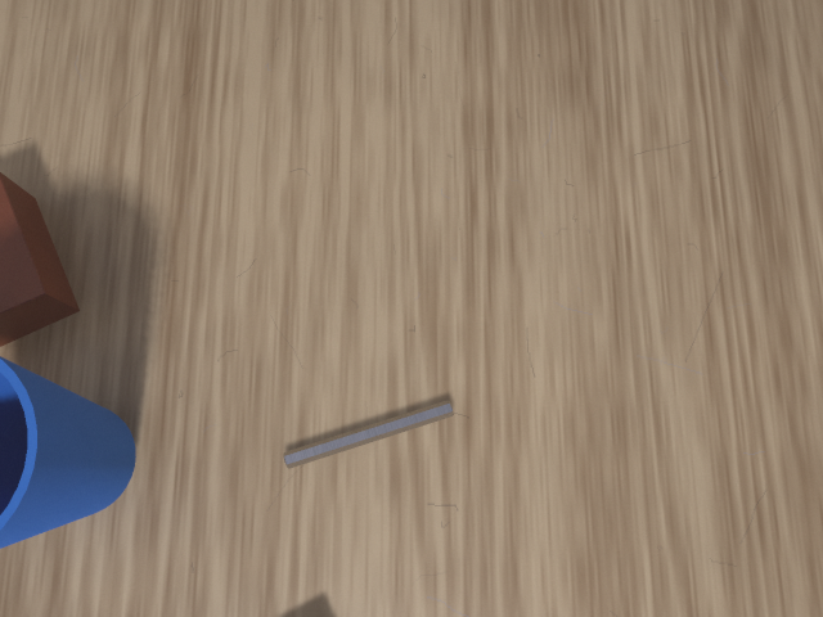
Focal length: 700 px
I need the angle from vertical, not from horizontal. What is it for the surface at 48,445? 6 deg
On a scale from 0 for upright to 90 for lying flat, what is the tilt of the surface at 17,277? 90 deg
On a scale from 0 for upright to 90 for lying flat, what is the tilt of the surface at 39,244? 0 deg
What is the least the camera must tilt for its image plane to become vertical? 77 deg
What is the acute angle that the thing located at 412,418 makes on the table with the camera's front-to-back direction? 70 deg
